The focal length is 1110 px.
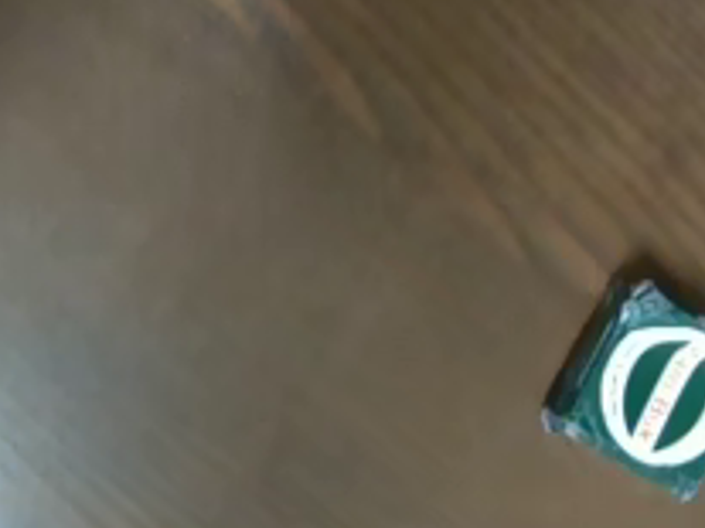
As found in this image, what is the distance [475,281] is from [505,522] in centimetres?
9.6

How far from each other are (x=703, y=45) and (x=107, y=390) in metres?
0.268

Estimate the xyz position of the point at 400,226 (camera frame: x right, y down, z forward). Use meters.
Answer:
(0.017, -0.013, 0.423)

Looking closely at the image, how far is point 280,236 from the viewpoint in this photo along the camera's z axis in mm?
412

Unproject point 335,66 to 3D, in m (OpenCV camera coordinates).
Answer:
(-0.007, -0.071, 0.418)

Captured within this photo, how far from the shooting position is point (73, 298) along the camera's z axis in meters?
0.394

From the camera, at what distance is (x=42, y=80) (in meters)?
0.392

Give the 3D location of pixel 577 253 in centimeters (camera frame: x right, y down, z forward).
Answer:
(8.7, -0.3, 44.1)

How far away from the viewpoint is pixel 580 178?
44.1cm

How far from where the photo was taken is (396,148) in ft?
1.388

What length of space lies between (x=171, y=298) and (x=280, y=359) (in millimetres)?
46

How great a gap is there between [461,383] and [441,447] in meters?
0.026

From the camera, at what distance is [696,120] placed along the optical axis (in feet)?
1.488

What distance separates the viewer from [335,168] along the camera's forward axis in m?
0.417

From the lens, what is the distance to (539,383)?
1.433ft

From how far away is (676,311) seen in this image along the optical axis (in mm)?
425

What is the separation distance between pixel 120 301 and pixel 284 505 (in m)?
0.098
